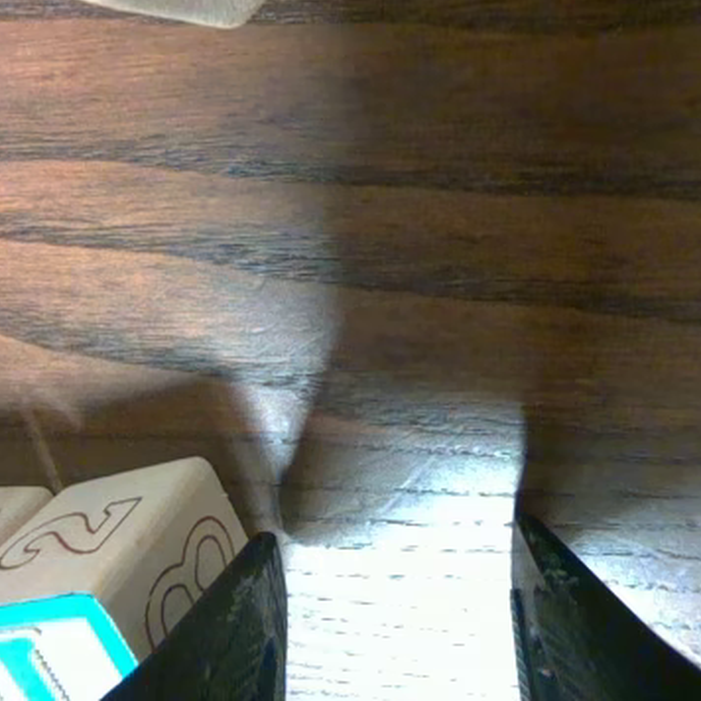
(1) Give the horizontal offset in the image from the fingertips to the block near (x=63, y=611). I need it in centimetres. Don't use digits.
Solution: Left: four centimetres
